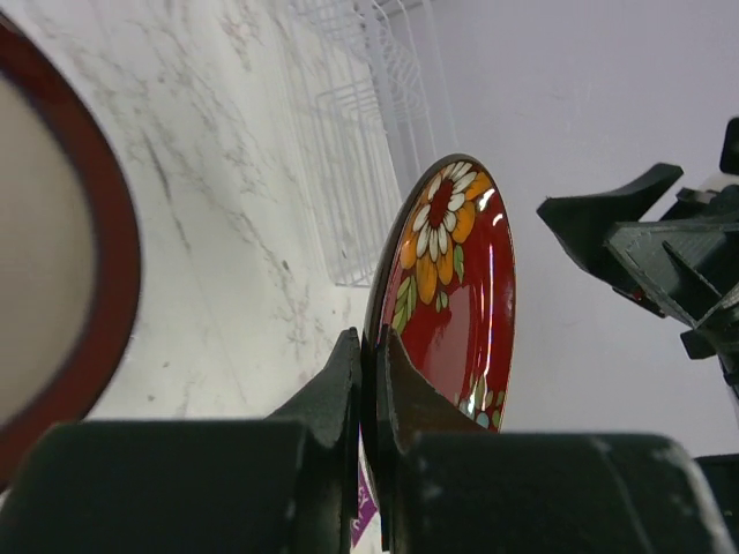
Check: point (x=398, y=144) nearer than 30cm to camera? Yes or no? no
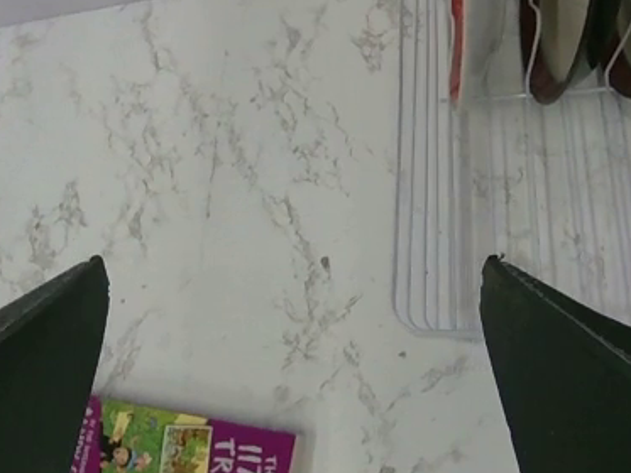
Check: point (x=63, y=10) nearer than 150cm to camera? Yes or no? yes
